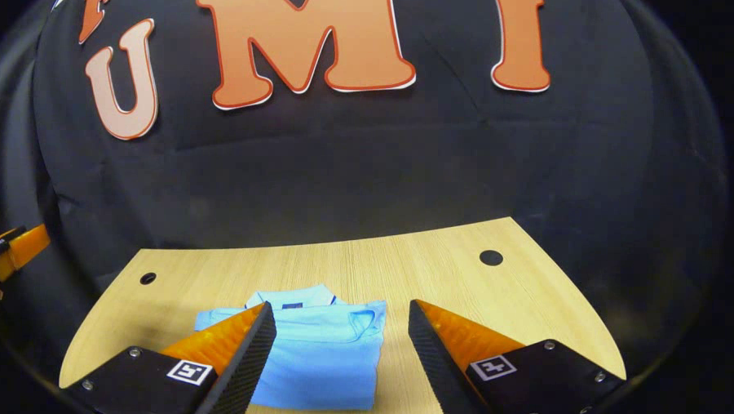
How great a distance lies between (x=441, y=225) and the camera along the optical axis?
24.41 inches

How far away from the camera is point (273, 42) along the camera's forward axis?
1.003ft

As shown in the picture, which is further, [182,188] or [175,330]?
[182,188]

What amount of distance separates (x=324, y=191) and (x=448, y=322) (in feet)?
1.406

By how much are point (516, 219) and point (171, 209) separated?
0.879 m

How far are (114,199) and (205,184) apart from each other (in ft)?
1.081

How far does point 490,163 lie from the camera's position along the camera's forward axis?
1.636 ft

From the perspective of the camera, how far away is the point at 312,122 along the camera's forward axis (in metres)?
0.411

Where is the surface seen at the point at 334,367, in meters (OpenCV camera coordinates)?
(-0.038, 0.264, 0.312)

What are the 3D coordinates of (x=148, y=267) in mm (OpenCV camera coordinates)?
(-595, 204, 522)

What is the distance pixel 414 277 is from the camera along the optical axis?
0.493m

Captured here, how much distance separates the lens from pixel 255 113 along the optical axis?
385 mm

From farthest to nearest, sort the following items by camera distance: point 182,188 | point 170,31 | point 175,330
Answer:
point 182,188, point 175,330, point 170,31

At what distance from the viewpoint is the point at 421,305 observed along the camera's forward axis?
13.7 centimetres

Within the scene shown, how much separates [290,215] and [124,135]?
437 mm

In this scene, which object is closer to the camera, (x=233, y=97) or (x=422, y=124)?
(x=233, y=97)

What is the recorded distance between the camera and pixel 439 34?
32.3cm

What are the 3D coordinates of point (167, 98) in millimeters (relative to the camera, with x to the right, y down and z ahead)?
(-354, -222, 331)

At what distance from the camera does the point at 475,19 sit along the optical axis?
0.991ft

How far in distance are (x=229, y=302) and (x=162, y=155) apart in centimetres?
37.0

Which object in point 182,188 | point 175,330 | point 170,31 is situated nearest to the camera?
point 170,31

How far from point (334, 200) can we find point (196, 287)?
1.274ft

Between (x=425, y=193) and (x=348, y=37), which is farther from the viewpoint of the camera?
(x=425, y=193)
